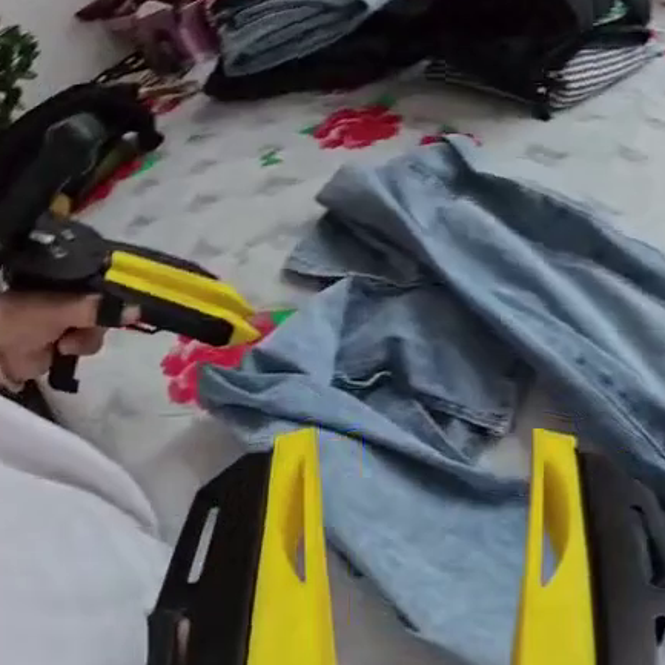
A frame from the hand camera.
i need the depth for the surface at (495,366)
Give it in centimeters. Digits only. 37.3
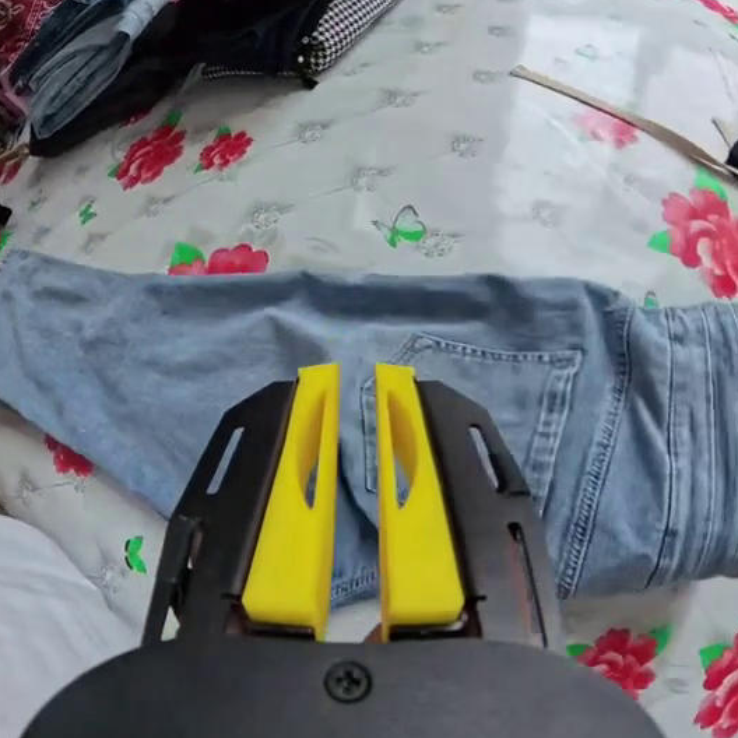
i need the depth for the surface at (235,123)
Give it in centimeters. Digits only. 55.9
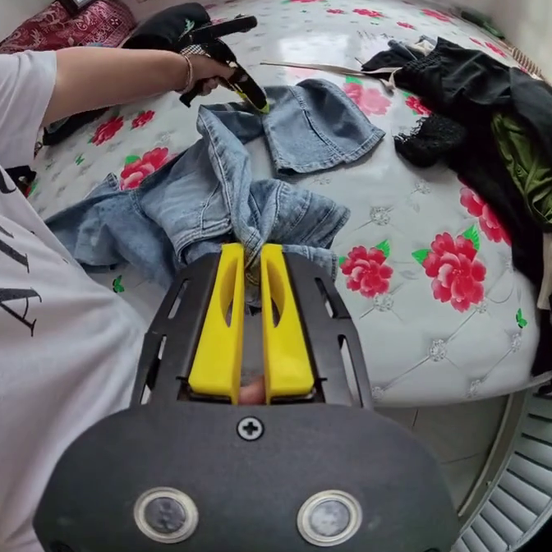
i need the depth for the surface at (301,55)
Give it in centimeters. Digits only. 57.2
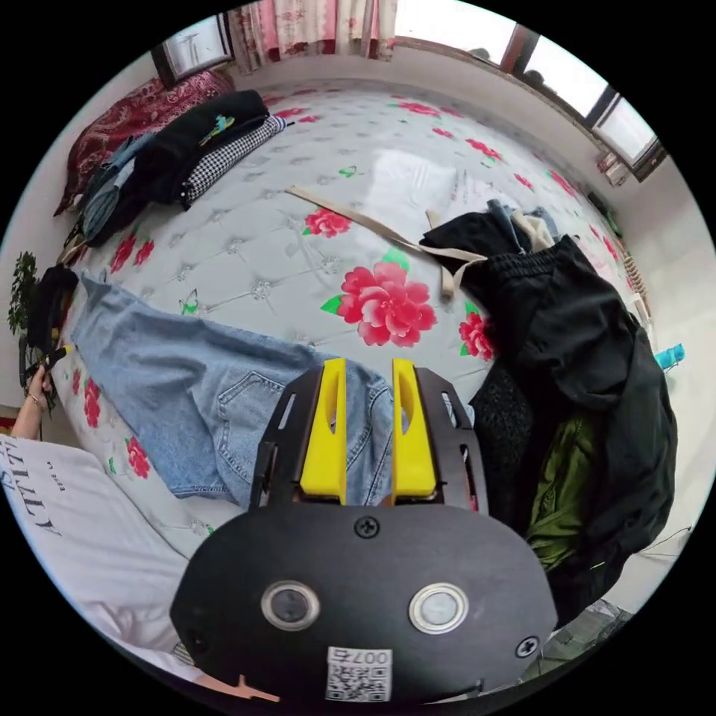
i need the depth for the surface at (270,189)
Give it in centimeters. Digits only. 38.1
